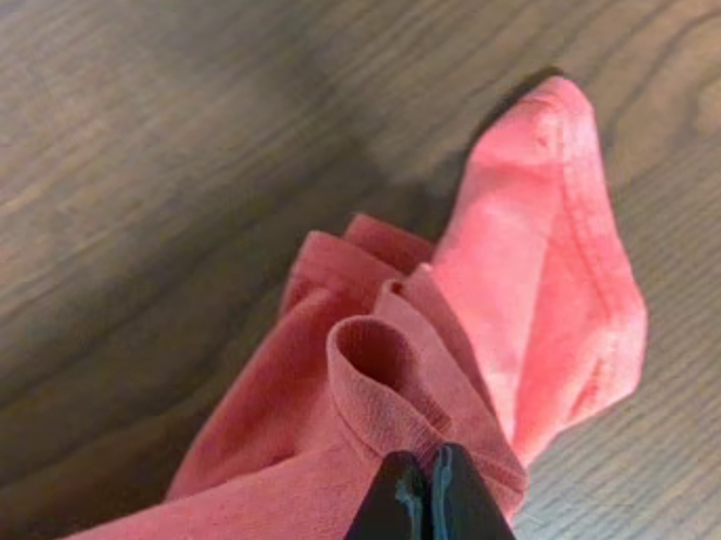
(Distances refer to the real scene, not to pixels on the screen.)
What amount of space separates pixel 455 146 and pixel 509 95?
32mm

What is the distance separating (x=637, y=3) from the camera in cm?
28.0

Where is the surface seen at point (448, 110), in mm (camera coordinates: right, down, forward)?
(37, -67, 281)

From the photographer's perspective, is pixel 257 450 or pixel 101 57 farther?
pixel 101 57

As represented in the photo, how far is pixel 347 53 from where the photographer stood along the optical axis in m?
0.284

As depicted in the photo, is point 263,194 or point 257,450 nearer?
point 257,450

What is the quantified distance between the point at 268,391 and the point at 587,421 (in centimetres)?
12.8

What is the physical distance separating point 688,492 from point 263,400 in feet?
0.575

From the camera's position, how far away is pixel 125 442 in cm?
28.1

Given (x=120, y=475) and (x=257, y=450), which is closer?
(x=257, y=450)

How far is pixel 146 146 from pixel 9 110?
5.8 centimetres

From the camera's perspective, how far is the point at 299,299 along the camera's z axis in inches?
10.80

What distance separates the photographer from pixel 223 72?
286mm

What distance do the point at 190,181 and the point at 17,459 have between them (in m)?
0.129

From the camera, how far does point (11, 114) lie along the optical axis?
0.290 m

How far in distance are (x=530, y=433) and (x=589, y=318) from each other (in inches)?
1.98

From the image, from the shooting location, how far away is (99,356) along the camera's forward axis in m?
0.283

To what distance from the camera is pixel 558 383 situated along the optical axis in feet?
0.847

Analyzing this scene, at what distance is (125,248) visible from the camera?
28.5 cm

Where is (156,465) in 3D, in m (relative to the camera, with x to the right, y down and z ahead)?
(-0.080, 0.077, 0.280)

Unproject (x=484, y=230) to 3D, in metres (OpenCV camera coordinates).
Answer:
(0.047, -0.015, 0.254)
